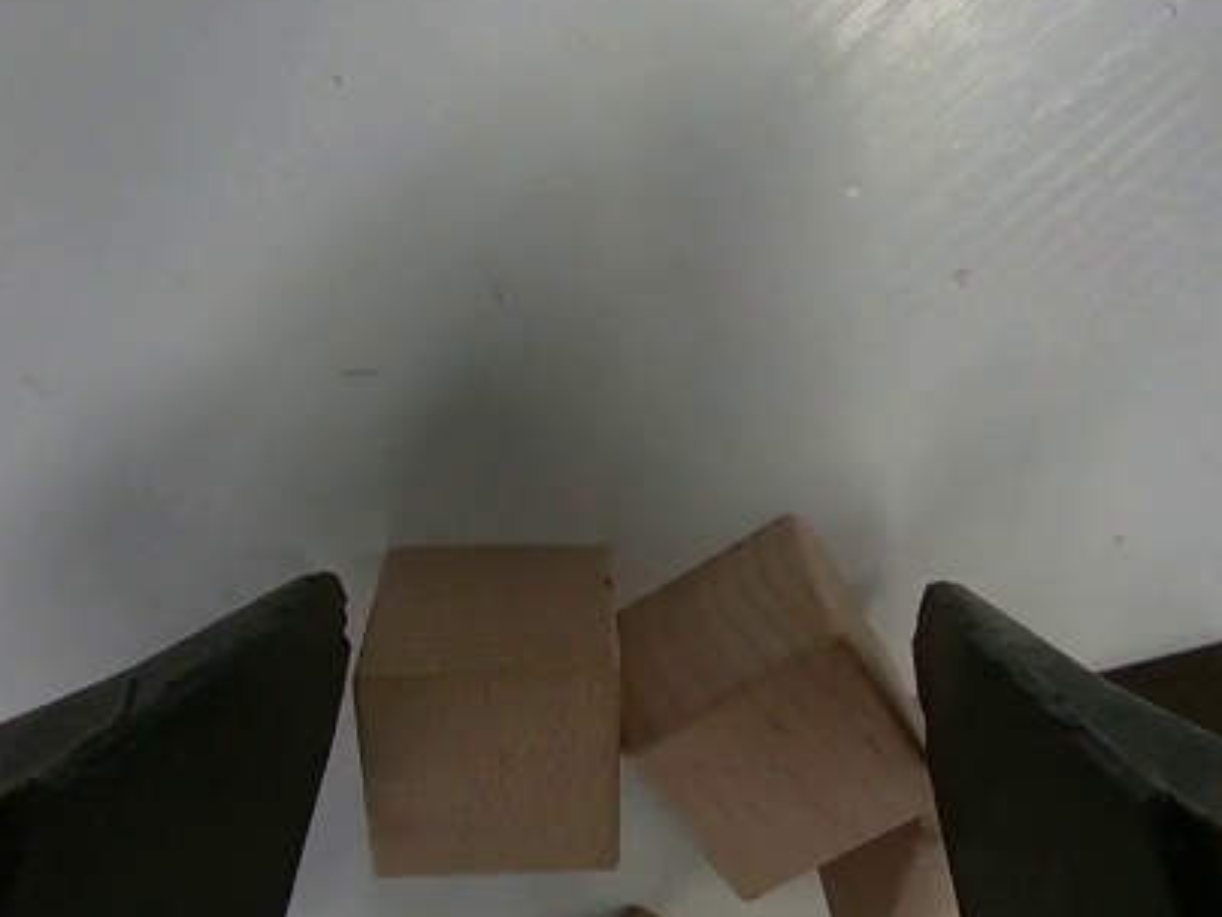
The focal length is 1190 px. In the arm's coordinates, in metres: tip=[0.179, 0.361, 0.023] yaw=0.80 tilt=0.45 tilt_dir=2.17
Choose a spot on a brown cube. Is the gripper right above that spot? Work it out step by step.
Brown cube: pixel (769, 727)
Where the gripper would land: (626, 604)
Gap right in the image: about 0.015 m
Gap up in the image: about -0.007 m
Image right, in the arm's axes = (cos(yaw), sin(yaw)) = (cos(0.80), sin(0.80)) = (0.697, 0.717)
Image up, in the arm's axes = (-sin(yaw), cos(yaw)) = (-0.717, 0.697)
Move = gap right * image right + gap up * image up = 0.015 * (0.697, 0.717) + (-0.007) * (-0.717, 0.697) = (0.015, 0.006) m
Target = tip + move = (0.179, 0.361) + (0.015, 0.006) = (0.194, 0.367) m
Distance to move = sqrt(0.015^2 + 0.006^2) = 0.016 m
Lined up (within 0.02 m)? 0.016 < 0.02, so yes
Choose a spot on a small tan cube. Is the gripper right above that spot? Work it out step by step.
Small tan cube: pixel (485, 673)
Where the gripper would land: (626, 604)
Gap right in the image: about -0.017 m
Gap up in the image: about 0.002 m
Image right, in the arm's axes = (cos(yaw), sin(yaw)) = (cos(0.80), sin(0.80)) = (0.697, 0.717)
Image up, in the arm's axes = (-sin(yaw), cos(yaw)) = (-0.717, 0.697)
Move = gap right * image right + gap up * image up = -0.017 * (0.697, 0.717) + 0.002 * (-0.717, 0.697) = (-0.013, -0.011) m
Target = tip + move = (0.179, 0.361) + (-0.013, -0.011) = (0.166, 0.350) m
Distance to move = sqrt((-0.013)^2 + (-0.011)^2) = 0.017 m
Lined up (within 0.02 m)? 0.017 < 0.02, so yes
